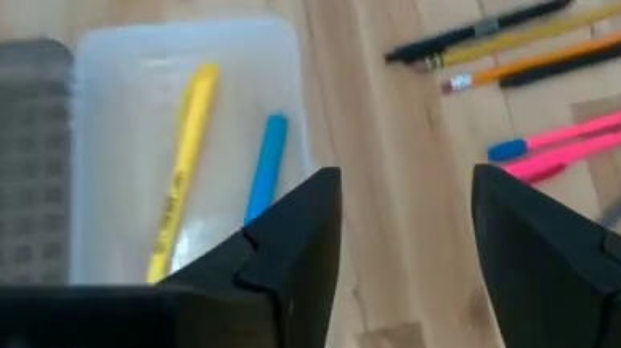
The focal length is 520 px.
<question>Would an arrow drawn from the gripper pointing toward the yellow marker at (x=196, y=97) aim to the right or left?
A: right
B: left</question>
<answer>B</answer>
<question>Viewing the camera frame through a mirror by mistake, on which side of the gripper would the yellow marker at (x=196, y=97) seem to be, right or left?
A: right
B: left</question>
<answer>A</answer>
<question>If the picture were rotated 90 degrees clockwise, would the blue pen at (x=275, y=135) appear below or above the black pen at (x=414, y=50)?
A: below
B: above</question>
<answer>B</answer>
<question>Someone who gets it right says the blue pen at (x=275, y=135) is on which side of the gripper in the camera view, right or left?
A: right
B: left</question>
<answer>B</answer>
<question>For someone behind the camera facing the same way, is the black pen at (x=414, y=50) on their right-hand side?
A: yes
B: no</question>
<answer>A</answer>
